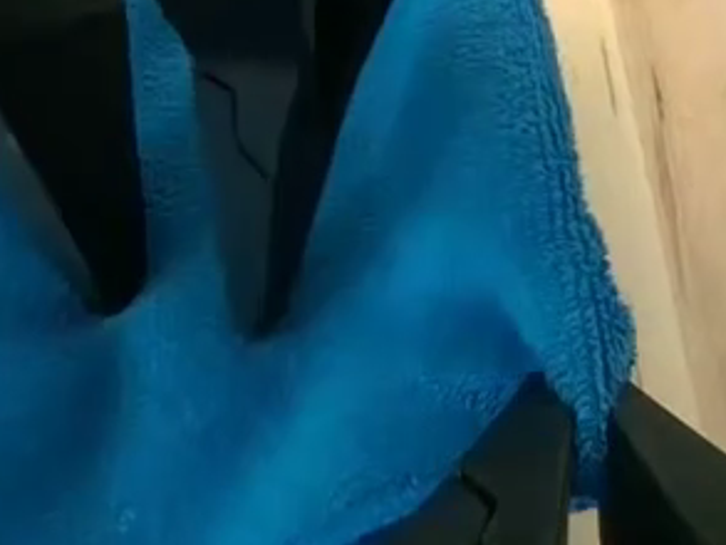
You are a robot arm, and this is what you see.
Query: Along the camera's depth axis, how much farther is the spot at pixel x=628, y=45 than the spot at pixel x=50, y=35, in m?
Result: 0.055 m.
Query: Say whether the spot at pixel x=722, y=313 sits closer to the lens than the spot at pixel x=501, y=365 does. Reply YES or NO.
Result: NO.
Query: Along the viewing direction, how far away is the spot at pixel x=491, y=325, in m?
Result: 0.123 m.
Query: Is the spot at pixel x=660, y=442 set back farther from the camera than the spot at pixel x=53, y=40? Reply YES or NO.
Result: NO.
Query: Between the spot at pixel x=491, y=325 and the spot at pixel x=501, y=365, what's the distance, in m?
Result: 0.007 m.
